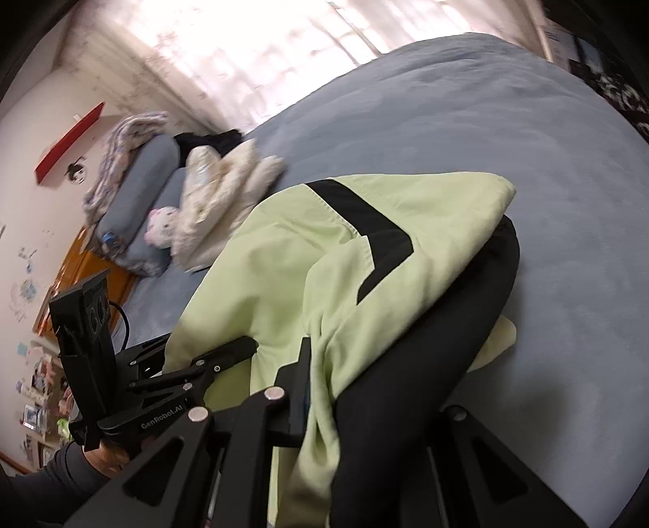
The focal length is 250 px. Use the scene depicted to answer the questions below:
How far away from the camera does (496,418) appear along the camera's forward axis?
0.471 ft

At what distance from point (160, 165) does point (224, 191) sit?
78.4 centimetres

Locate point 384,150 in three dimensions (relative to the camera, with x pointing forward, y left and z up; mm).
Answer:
(413, -108, 238)

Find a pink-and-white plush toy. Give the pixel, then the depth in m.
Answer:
(162, 228), 0.802 m

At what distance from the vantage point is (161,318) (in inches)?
27.15

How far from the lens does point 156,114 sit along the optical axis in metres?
0.836

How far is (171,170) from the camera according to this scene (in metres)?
1.012

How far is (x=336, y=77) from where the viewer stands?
98.0 centimetres

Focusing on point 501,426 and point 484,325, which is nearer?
point 484,325

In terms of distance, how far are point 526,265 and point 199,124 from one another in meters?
1.808

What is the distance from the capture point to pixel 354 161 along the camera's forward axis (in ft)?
1.464

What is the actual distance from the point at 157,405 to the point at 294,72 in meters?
1.459

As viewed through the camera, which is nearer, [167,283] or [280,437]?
[280,437]

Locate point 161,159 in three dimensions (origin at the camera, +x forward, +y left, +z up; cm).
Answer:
(92.4, 81.5, 58.6)

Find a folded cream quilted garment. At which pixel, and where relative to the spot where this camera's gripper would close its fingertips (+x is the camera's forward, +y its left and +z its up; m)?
(219, 203), offset (0.376, 0.241, 0.204)

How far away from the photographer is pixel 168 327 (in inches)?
24.14

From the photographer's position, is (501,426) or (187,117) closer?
(501,426)

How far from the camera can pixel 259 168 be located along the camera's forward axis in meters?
0.569

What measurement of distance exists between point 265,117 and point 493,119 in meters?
1.333
